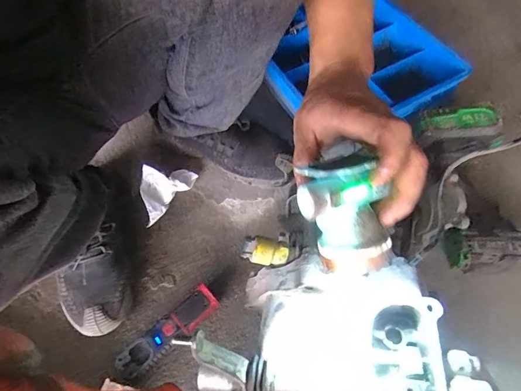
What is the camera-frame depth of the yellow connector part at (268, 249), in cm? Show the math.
Opposite edges: (242, 247), (289, 255)
Physical span parallel to the image plane ≈ 5.1 cm
Span in pixels = √((289 − 242)² + (255 − 247)²) = 48 px
Focal length ≈ 370 px
Distance from the camera = focal length × physical span ÷ span in pixels = 370 × 5.1 ÷ 48 = 39.3 cm
